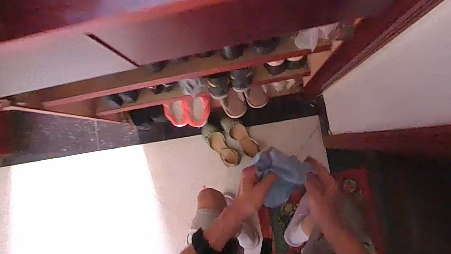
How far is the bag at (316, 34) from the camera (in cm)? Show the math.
Endpoints: (294, 38), (335, 29)
Physical span ≈ 9.5 cm
Apparent span = √((335 - 294)² + (38 - 29)²) = 42 px
Focal length ≈ 240 px
Distance = focal length × physical span / apparent span = 240 × 9.5 / 42 = 54.3 cm
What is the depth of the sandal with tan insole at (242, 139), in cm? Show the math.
Endpoints: (222, 118), (252, 157)
Physical span ≈ 23.5 cm
Apparent span = √((252 - 222)² + (157 - 118)²) = 49 px
Distance = focal length × physical span / apparent span = 240 × 23.5 / 49 = 115.1 cm
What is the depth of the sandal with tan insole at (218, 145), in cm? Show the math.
Endpoints: (204, 125), (237, 165)
Physical span ≈ 24.5 cm
Apparent span = √((237 - 204)² + (165 - 125)²) = 52 px
Distance = focal length × physical span / apparent span = 240 × 24.5 / 52 = 113.1 cm
